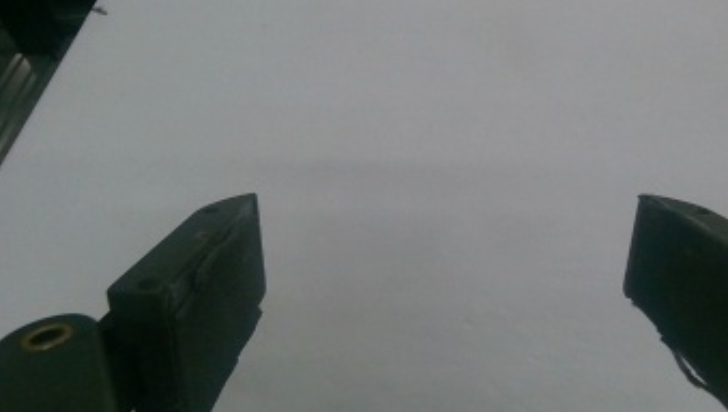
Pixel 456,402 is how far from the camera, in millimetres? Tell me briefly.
Approximately 129 mm.
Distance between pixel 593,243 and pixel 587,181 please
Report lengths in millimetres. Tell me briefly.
Roughly 30 mm.
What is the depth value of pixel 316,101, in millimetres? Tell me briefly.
200 mm, roughly.
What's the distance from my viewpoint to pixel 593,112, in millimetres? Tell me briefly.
About 204 mm.
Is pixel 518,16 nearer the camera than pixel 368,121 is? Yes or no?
no
